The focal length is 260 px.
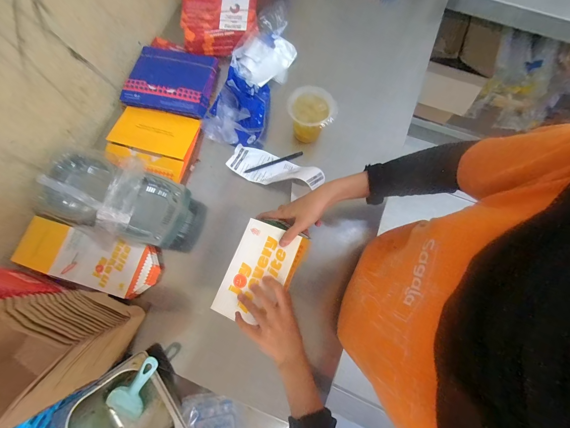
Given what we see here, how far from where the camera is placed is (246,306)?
42.7 centimetres

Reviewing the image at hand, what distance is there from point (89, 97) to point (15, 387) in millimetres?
515

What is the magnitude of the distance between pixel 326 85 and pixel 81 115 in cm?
111.3

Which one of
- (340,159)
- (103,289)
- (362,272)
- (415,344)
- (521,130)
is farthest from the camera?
(340,159)

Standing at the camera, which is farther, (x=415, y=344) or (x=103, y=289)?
(x=103, y=289)

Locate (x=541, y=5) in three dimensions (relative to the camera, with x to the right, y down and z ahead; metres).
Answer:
(0.834, -0.679, 0.842)

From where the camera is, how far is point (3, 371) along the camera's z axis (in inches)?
13.24

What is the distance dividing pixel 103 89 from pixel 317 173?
504mm

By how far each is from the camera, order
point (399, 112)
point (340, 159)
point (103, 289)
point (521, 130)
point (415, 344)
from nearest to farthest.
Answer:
point (415, 344) < point (103, 289) < point (521, 130) < point (399, 112) < point (340, 159)

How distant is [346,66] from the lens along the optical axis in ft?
3.993

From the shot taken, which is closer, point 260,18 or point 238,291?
point 238,291

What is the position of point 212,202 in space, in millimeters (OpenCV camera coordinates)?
(-169, -27, 604)

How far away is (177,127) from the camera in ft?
1.893

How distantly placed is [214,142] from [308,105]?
226 millimetres

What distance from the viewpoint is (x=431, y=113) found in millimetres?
1291

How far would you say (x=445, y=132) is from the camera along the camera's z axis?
135.0 cm

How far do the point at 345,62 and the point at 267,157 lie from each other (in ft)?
2.979

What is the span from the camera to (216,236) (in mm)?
613

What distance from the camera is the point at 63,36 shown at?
0.459 metres

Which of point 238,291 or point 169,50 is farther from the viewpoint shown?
point 169,50

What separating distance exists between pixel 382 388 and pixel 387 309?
0.259 ft

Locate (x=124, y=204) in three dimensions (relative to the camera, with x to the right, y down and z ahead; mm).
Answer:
(-272, -16, 437)

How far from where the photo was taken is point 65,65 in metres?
0.476
